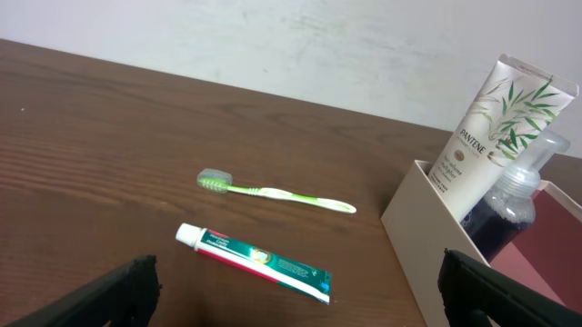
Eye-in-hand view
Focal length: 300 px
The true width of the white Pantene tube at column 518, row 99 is 0.054 m.
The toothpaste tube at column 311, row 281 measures 0.021 m across.
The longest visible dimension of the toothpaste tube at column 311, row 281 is 0.144 m.
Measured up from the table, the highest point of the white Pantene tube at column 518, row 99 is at 0.207 m.
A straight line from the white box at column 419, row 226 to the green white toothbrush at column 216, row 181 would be 0.217 m long.
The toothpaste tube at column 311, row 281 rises 0.019 m from the table.
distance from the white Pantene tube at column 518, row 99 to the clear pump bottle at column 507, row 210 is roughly 0.097 m
